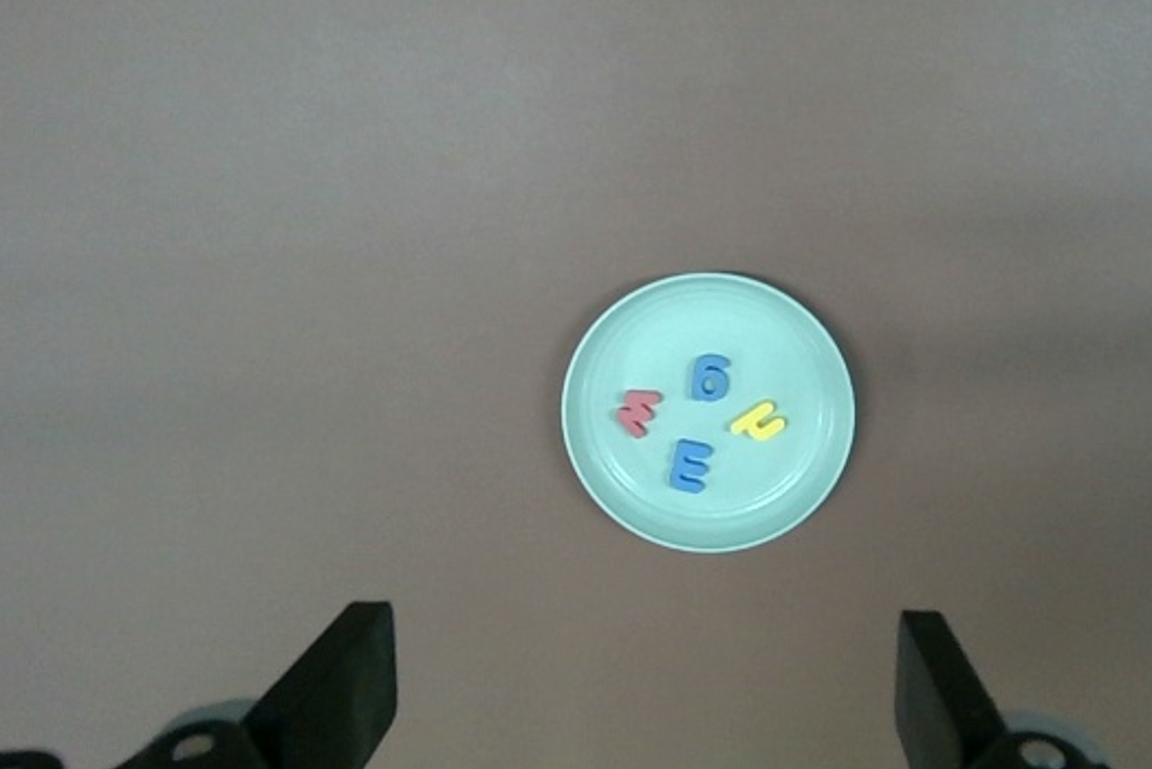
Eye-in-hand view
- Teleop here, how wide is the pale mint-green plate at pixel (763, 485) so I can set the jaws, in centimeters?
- 19.9 cm.
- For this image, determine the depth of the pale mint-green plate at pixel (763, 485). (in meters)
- 0.613 m.
